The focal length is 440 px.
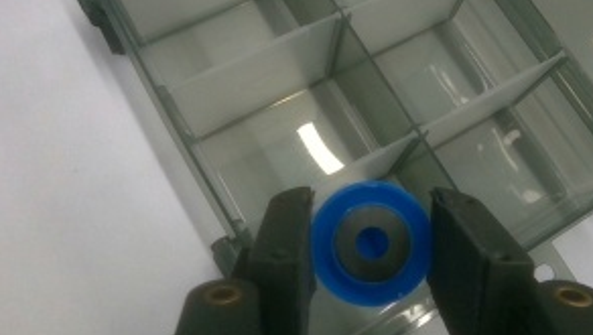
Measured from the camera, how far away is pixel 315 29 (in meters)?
0.148

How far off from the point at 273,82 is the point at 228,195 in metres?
0.046

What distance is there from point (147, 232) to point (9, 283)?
0.049m

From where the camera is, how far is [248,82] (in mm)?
157

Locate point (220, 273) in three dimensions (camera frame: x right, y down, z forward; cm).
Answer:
(-2.8, 3.9, 16.2)

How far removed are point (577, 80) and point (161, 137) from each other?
154 millimetres

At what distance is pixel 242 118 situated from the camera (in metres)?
0.179

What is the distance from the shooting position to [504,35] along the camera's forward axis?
19.5cm

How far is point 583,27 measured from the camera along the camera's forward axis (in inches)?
7.83

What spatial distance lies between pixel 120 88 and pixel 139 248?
0.214 ft

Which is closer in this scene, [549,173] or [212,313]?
[212,313]

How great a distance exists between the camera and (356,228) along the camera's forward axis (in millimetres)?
86

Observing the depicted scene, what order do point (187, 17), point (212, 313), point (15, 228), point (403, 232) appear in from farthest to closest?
point (187, 17)
point (15, 228)
point (403, 232)
point (212, 313)

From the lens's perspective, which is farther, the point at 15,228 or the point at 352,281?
the point at 15,228

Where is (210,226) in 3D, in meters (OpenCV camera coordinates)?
(-0.032, 0.022, 0.168)

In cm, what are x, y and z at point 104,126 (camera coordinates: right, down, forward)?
(-7.4, -1.5, 17.8)

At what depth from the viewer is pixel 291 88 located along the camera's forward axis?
0.582ft

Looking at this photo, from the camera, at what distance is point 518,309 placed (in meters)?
0.065

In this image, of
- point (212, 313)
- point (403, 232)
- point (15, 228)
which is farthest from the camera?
point (15, 228)

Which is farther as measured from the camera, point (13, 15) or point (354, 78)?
point (13, 15)

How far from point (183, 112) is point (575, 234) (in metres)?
0.160

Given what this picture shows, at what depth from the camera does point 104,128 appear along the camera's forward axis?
0.178 m
